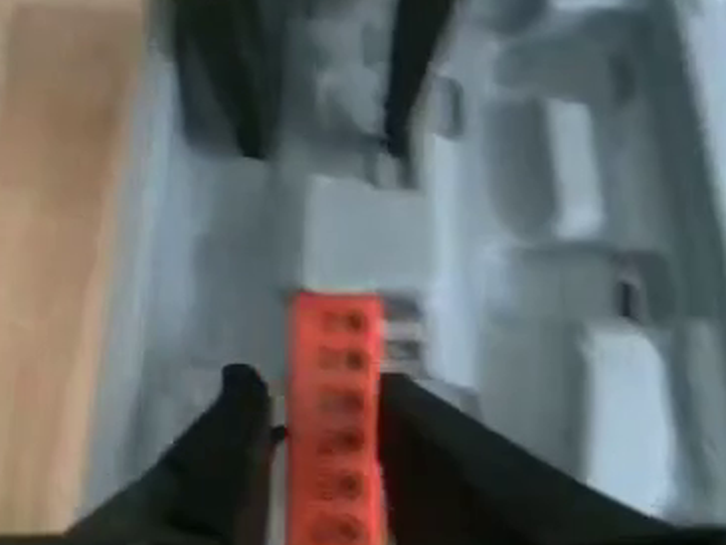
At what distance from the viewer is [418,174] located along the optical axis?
0.486 feet

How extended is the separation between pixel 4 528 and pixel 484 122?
0.457 ft

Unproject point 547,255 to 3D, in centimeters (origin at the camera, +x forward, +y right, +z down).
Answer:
(15.2, 4.1, -0.4)

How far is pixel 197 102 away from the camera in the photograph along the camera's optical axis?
0.15 meters

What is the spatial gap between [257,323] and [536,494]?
0.08 metres

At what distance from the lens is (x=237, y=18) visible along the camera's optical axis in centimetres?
12.4

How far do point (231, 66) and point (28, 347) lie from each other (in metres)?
0.07

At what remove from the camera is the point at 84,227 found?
14.1cm

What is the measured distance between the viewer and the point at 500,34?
0.17m

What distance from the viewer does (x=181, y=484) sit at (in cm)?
6.4

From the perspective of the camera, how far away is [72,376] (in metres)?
0.13

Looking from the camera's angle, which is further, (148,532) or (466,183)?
(466,183)

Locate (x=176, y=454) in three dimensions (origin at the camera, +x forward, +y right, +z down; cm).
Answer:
(7.0, -2.1, 2.1)

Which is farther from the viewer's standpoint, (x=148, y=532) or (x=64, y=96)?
(x=64, y=96)

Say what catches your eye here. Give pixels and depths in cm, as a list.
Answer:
- red bit holder (337, 456): 10.3 cm

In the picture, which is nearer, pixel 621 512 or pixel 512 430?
pixel 621 512

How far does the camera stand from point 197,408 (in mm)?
126

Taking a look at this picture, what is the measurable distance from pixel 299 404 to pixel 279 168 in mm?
61
